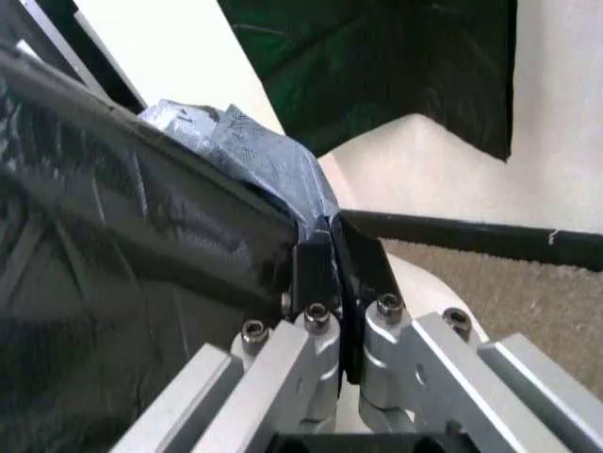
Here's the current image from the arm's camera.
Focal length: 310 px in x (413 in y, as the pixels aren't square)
In the real scene, the point at (60, 31) and the point at (270, 54) are separated by 96 centimetres, point to point.
From the camera's viewpoint, the farther of the point at (601, 161) and the point at (495, 260) is the point at (495, 260).
The range from the camera to the point at (60, 31) is 95 centimetres.
